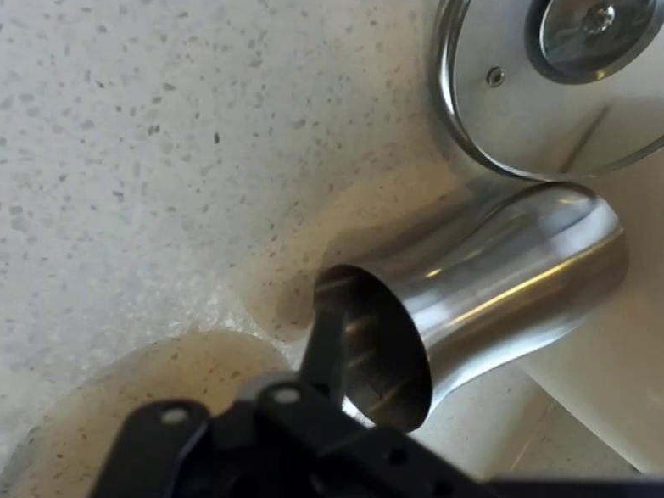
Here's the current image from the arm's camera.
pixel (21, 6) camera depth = 17.4 centimeters
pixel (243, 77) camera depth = 22.4 centimeters
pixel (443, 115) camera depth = 29.6 centimeters
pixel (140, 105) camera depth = 20.5 centimeters
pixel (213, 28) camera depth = 21.0 centimeters
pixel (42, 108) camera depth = 18.8 centimeters
